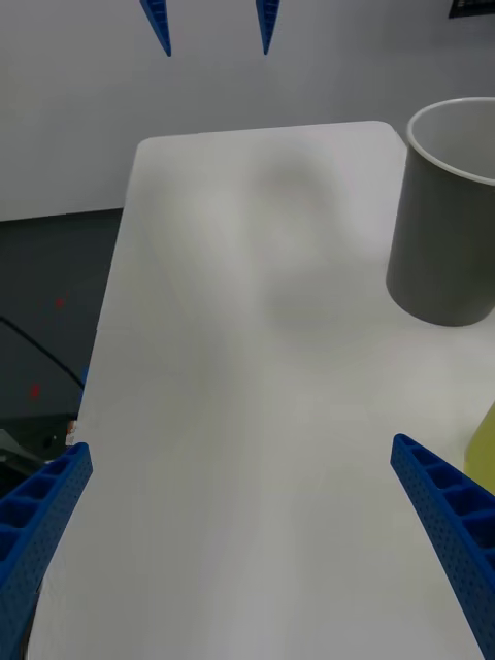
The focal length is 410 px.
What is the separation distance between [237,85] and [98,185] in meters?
0.76

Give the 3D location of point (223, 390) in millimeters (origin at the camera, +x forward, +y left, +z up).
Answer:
(513, 25, -71)

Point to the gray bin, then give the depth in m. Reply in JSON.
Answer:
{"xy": [444, 236], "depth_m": 0.451}

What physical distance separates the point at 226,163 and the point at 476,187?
59.2cm

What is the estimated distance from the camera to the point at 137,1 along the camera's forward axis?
1.38m

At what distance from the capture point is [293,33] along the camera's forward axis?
4.951 ft

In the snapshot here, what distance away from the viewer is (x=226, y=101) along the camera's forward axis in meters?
1.66

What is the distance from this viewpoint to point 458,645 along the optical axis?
1.133 ft

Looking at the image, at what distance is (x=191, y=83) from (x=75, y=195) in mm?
742

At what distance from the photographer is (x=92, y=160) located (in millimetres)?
1780

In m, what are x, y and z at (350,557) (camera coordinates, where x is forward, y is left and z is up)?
(0.389, -0.104, -0.217)

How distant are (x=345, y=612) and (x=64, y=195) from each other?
2.01 metres

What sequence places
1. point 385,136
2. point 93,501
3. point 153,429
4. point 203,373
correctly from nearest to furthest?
point 93,501, point 153,429, point 203,373, point 385,136

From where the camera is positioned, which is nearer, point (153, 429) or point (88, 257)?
point (153, 429)

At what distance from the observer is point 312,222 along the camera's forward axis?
72.8 centimetres

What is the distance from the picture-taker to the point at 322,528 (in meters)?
0.41

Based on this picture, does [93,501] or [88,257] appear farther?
[88,257]

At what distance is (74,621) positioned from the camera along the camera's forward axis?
1.169 feet
